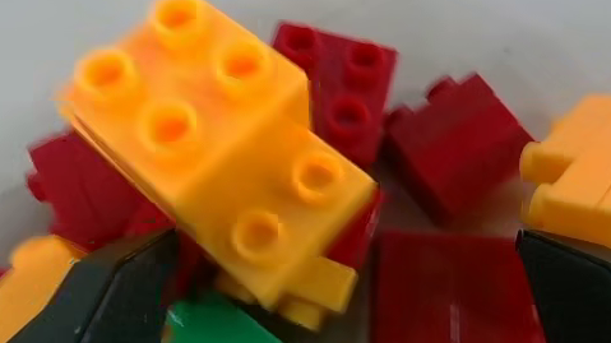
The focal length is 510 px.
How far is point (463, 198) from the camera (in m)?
0.123
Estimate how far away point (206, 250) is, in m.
0.095
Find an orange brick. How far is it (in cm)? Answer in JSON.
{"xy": [223, 139], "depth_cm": 8.7}
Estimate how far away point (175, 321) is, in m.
0.103
